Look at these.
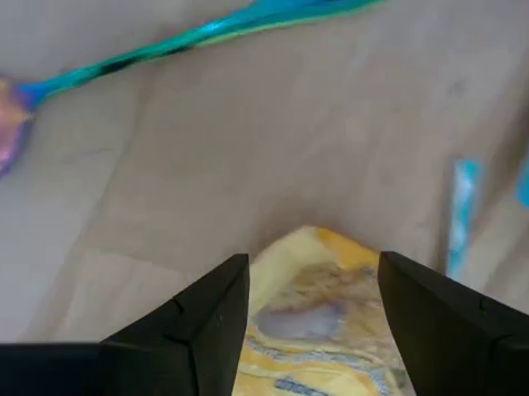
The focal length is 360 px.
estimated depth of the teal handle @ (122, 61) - 12.4 centimeters
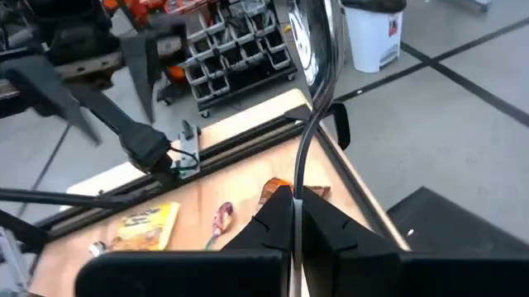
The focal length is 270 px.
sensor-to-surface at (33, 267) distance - 62.5 centimeters
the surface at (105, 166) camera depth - 222.8 centimeters
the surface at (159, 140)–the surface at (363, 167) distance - 125.7 centimeters
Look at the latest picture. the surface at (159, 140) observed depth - 57.1 centimeters
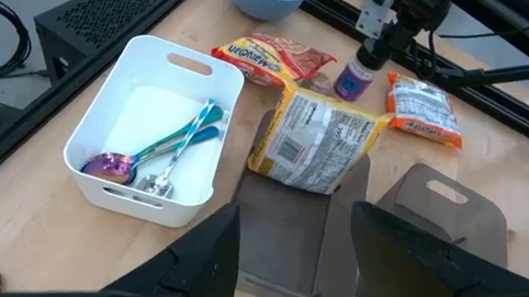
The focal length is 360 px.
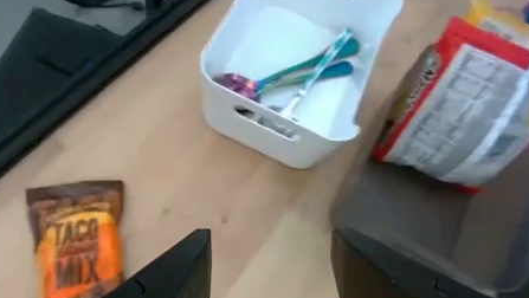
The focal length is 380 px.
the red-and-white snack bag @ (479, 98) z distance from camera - 31.3 centimeters
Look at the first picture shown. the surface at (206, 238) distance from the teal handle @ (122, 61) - 8.0 centimeters
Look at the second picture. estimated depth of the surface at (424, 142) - 152.2 centimeters
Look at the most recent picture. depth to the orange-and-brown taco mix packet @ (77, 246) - 27.2 centimeters
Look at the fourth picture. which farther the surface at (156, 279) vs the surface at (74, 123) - the surface at (74, 123)
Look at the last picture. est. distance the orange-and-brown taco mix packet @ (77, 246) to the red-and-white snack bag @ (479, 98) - 32.9 centimeters
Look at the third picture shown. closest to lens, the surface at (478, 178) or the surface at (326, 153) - the surface at (326, 153)
